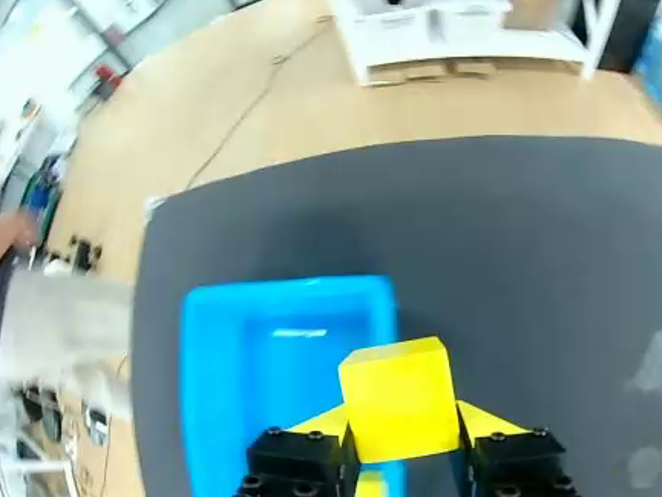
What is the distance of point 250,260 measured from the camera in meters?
0.331

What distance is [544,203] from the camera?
0.253 metres

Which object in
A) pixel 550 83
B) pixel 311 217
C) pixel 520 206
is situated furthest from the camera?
pixel 550 83

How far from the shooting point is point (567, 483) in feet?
0.166

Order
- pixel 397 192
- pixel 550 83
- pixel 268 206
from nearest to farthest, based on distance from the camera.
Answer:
pixel 397 192 < pixel 268 206 < pixel 550 83

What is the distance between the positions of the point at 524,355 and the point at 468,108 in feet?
4.027

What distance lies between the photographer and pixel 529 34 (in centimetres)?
103.7

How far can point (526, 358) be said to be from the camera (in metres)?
0.215

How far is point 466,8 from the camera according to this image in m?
0.907

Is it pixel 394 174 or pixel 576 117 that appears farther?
pixel 576 117

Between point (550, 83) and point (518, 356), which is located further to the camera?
point (550, 83)

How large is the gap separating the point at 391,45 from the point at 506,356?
52.95 inches

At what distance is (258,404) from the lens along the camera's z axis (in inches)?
10.77

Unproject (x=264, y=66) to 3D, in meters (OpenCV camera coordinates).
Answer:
(-0.449, -1.070, 1.681)

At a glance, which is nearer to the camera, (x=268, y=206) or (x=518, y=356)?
(x=518, y=356)

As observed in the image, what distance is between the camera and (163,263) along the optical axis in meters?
0.378

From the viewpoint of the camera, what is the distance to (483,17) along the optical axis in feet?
3.054

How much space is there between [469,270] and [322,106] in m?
1.324

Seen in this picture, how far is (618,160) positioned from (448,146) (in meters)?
0.198

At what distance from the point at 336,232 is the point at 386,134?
1.035 metres

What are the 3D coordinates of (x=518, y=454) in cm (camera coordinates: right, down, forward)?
(4.9, 5.7, 6.5)

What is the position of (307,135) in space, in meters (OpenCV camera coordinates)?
(-0.119, -0.484, 1.342)

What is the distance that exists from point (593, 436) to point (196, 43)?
3226 millimetres
